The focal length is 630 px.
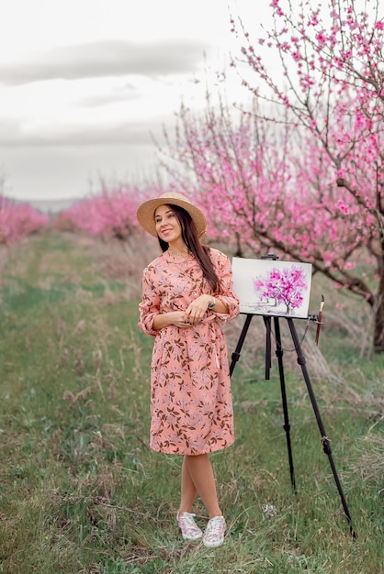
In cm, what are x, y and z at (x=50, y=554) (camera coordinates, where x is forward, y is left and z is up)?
(318, 71, -135)

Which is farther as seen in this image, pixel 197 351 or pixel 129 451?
pixel 129 451

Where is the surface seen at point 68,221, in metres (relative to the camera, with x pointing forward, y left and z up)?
(64.88, 12.68, 6.74)

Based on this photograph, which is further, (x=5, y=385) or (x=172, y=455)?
(x=5, y=385)

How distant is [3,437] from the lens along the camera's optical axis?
5129 millimetres

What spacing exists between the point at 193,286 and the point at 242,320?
459 cm

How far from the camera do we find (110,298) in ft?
41.0

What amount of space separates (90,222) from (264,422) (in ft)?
106

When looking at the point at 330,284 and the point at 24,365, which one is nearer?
the point at 24,365

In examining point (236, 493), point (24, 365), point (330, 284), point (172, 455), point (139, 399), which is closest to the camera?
point (236, 493)

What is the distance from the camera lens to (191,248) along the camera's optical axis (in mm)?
3285

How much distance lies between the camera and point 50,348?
778cm

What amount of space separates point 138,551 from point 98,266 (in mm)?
18025

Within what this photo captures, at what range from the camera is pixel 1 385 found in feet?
21.7

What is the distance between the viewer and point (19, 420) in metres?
5.51

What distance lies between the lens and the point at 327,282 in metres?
12.2

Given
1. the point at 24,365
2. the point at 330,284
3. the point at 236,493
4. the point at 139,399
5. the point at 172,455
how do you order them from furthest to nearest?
the point at 330,284
the point at 24,365
the point at 139,399
the point at 172,455
the point at 236,493

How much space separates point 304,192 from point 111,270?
10.1 metres

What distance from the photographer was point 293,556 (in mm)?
3189

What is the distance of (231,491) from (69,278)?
544 inches

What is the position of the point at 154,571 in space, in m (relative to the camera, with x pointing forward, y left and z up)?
(3.07, 0.18, -1.39)

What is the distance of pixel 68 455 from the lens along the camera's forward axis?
466cm

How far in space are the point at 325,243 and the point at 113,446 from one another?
504cm
